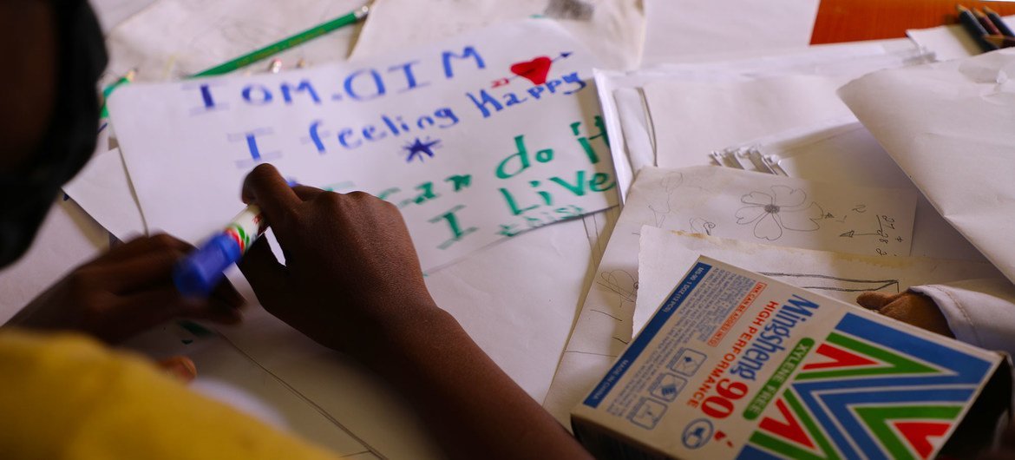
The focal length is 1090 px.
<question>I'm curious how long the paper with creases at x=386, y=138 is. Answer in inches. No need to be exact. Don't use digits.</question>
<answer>twelve inches</answer>
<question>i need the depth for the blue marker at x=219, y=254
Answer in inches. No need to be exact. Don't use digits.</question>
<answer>twenty inches</answer>
